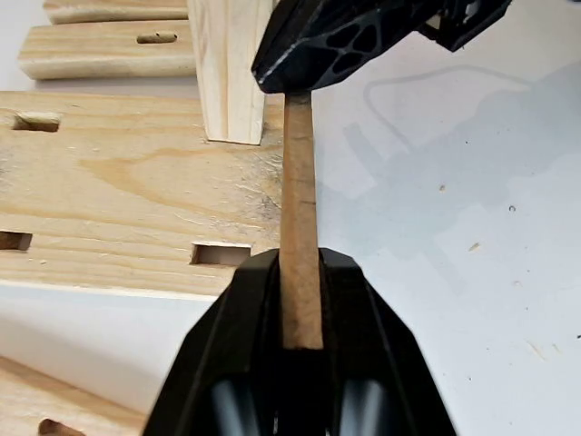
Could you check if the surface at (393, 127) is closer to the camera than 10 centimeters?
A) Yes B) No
B)
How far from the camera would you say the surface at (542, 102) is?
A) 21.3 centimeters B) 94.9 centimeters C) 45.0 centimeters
A)
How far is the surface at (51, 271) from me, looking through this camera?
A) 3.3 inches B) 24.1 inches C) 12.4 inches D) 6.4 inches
D)
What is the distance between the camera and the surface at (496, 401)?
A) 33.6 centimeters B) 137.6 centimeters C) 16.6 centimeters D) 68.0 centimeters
C)
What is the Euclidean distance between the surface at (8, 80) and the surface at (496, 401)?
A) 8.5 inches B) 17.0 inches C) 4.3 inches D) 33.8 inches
B)
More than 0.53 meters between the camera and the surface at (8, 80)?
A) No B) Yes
A)
